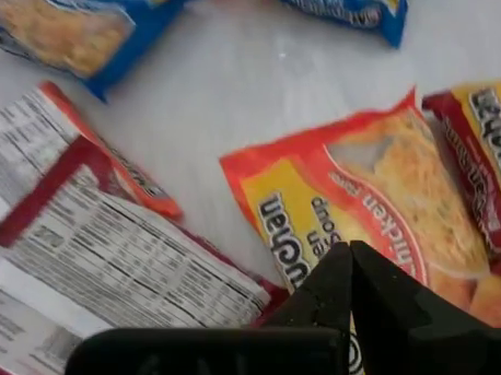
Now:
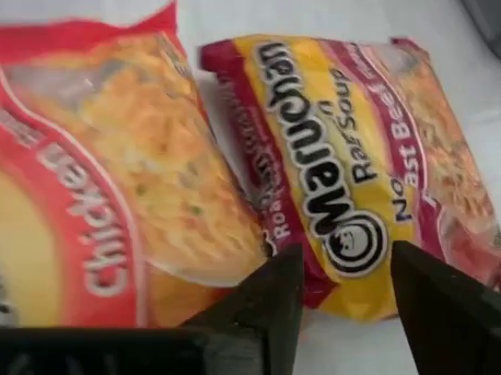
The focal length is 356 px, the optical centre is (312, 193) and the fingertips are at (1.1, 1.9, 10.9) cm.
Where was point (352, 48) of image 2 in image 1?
out of view
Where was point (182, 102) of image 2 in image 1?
[431, 158]
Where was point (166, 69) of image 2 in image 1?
[418, 136]
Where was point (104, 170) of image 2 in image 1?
[394, 207]
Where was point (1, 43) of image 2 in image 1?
[324, 134]
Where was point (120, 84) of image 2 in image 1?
[394, 151]
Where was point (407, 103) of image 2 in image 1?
out of view
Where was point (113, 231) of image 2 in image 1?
[404, 243]
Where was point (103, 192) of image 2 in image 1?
[395, 220]
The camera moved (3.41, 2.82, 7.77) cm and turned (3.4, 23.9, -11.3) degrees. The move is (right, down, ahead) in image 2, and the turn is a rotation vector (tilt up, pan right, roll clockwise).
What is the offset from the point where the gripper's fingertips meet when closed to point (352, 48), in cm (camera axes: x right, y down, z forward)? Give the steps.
In image 1: out of view, so can't triangulate
Depth: about 13.9 cm
Right of the camera = (x - centre x) * depth / focal length = (352 - 312) * 13.9 / 356 = 1.6 cm
Down from the camera = (y - centre y) * depth / focal length = (48 - 193) * 13.9 / 356 = -5.7 cm
From the fingertips = (right, down, depth) - fingertips = (1.6, -5.7, 13.9) - (1.1, 1.9, 10.9) = (0.5, -7.6, 3.0) cm
Between the fingers? no
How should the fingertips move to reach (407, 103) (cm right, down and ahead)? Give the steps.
In image 1: out of view, so can't triangulate
Depth: about 13.5 cm
Right of the camera = (x - centre x) * depth / focal length = (407 - 312) * 13.5 / 356 = 3.6 cm
Down from the camera = (y - centre y) * depth / focal length = (103 - 193) * 13.5 / 356 = -3.4 cm
From the fingertips = (right, down, depth) - fingertips = (3.6, -3.4, 13.5) - (1.1, 1.9, 10.9) = (2.5, -5.3, 2.6) cm
Between the fingers? no
